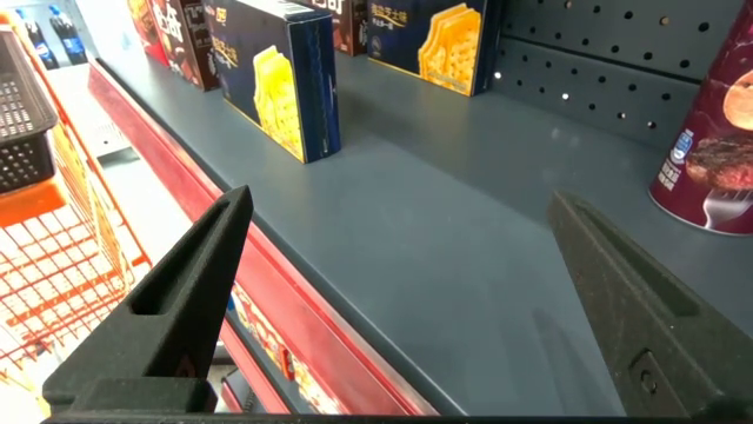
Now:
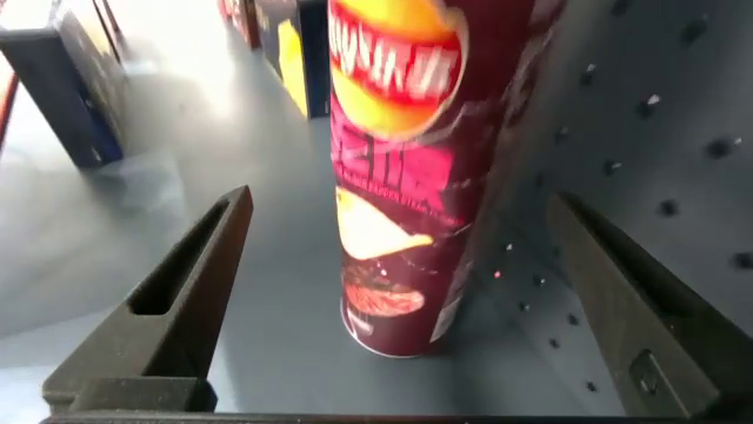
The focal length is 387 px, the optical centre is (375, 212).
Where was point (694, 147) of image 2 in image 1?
out of view
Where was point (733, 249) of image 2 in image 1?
out of view
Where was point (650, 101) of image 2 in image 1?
out of view
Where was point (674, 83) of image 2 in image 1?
out of view
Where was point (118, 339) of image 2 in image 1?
on the gripper
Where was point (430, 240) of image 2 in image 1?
out of view
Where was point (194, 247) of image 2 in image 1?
on the gripper
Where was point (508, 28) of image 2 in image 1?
out of view
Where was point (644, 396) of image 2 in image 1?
on the gripper
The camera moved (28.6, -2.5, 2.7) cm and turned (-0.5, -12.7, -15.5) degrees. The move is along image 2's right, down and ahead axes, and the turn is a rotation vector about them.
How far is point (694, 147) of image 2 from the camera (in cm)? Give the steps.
Same point in image 1: out of view, so can't triangulate
Depth by eye ≈ 12.5 cm
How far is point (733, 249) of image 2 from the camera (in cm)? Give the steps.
Same point in image 1: out of view, so can't triangulate
Depth by eye ≈ 13.0 cm
